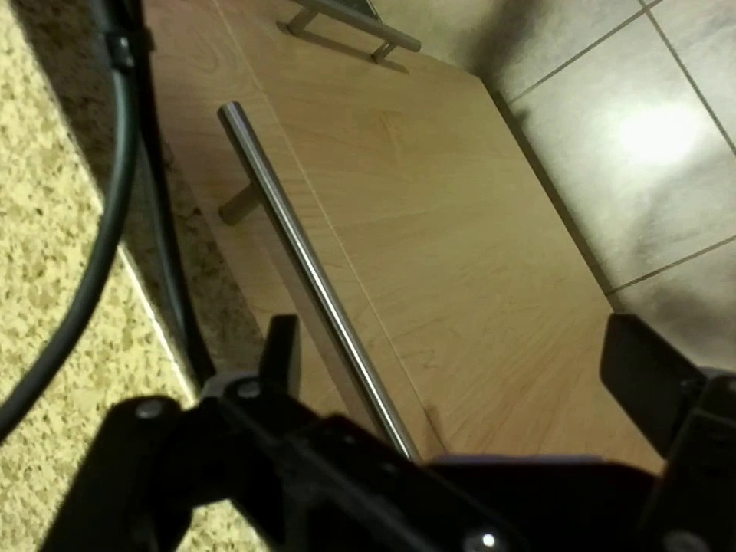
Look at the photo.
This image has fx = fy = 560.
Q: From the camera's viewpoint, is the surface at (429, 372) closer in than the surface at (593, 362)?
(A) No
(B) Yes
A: (B) Yes
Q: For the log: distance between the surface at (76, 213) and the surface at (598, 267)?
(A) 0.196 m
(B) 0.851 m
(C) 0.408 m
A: (B) 0.851 m
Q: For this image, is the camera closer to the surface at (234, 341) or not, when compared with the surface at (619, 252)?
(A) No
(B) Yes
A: (B) Yes
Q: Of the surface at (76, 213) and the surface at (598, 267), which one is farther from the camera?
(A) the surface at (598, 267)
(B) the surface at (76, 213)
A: (A) the surface at (598, 267)
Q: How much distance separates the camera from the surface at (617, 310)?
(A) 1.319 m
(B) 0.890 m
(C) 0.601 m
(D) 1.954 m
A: (B) 0.890 m
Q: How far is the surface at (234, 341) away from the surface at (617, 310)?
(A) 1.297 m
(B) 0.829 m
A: (B) 0.829 m
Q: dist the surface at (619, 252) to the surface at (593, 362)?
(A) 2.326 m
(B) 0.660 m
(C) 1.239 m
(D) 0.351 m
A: (D) 0.351 m
